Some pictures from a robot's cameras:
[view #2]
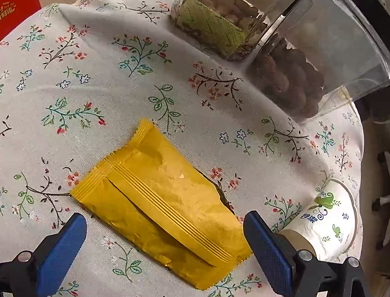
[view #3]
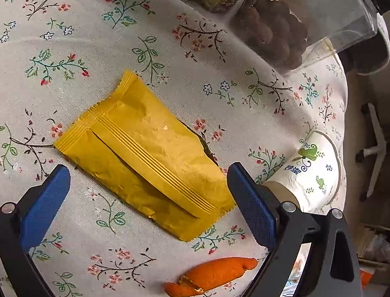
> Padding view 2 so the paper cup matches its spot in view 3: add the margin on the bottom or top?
Bottom.
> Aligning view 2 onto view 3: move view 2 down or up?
Up.
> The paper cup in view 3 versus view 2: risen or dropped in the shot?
Risen.
